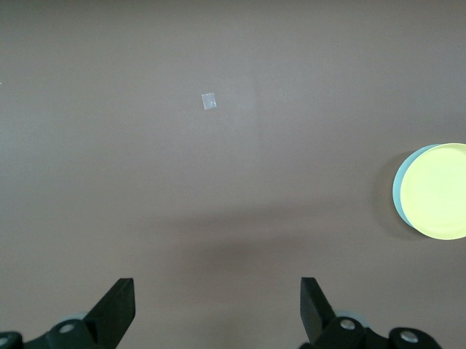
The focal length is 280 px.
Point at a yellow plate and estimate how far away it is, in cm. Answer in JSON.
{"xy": [434, 179], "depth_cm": 54.6}
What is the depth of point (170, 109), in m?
0.555
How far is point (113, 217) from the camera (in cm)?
58.7
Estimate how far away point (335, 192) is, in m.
0.568
